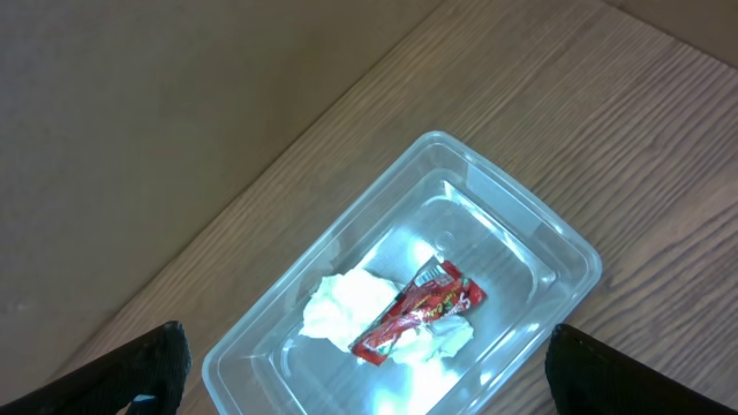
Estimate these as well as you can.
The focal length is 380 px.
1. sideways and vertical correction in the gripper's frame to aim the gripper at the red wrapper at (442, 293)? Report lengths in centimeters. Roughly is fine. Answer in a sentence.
Aligning the claw with the red wrapper at (442, 293) in the gripper's own frame takes 7 cm right and 16 cm down.
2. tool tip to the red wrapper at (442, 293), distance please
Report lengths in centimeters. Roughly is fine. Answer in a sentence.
The gap between the jaw tips and the red wrapper at (442, 293) is about 28 cm.
